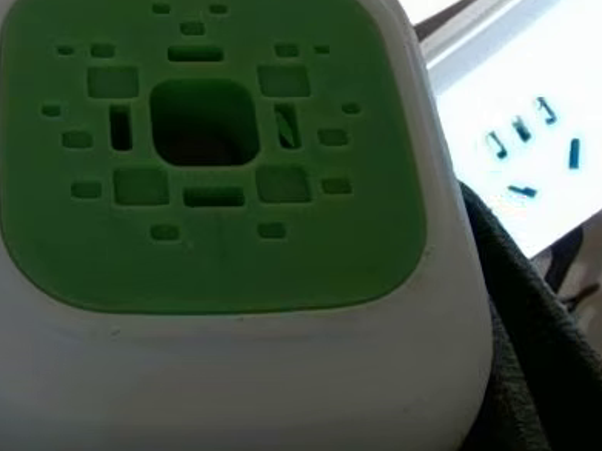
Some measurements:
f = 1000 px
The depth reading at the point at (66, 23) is 0.086m.
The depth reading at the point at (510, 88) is 0.234m.
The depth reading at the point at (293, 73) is 0.089m.
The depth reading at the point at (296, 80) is 0.089m.
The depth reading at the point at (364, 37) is 0.093m.
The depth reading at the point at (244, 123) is 0.088m.
